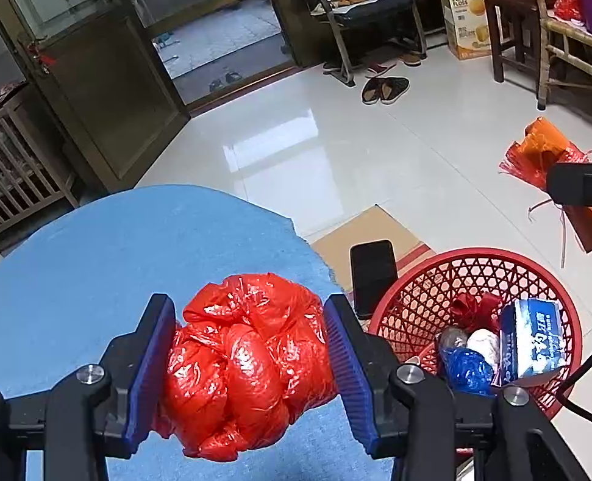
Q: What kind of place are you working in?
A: It looks like a room in a home, with a blue surface in front of me, a shiny pale tiled floor and an open doorway.
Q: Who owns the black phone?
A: Can't tell from the photo.
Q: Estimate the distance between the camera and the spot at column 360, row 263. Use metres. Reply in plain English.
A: About 0.6 meters from the camera.
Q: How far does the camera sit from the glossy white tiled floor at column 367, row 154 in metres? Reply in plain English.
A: The camera is 1.6 meters from the glossy white tiled floor at column 367, row 154.
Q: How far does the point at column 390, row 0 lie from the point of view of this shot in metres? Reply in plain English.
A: Depth: 1.8 meters.
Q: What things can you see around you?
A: I can see a crumpled red plastic bag, a black phone, a red basket holding several small items, a flat piece of cardboard, sandals, some seats and a door.
